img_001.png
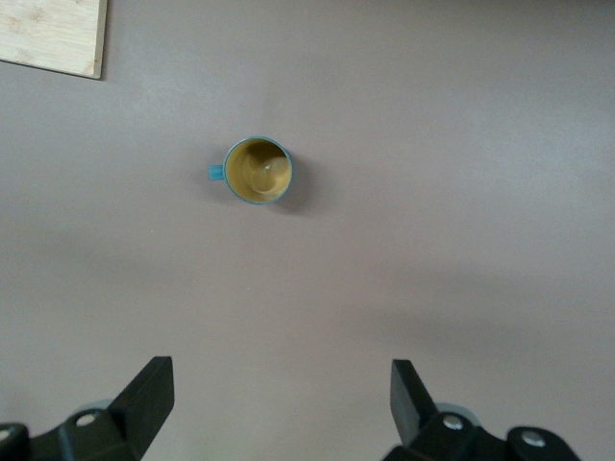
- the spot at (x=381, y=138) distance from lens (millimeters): 525
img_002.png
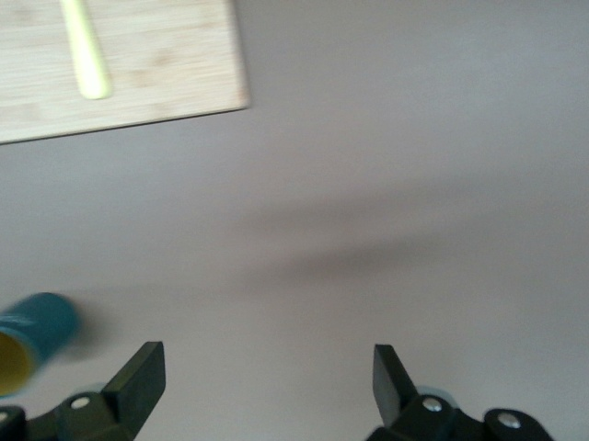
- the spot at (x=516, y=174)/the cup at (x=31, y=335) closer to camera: cup at (x=31, y=335)
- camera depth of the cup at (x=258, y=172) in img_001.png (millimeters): 537
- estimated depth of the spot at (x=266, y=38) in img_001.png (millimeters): 505
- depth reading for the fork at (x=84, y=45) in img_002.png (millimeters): 383
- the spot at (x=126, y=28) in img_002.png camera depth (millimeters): 386
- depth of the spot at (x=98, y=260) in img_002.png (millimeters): 442
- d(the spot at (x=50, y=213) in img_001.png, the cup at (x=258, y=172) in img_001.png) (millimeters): 326
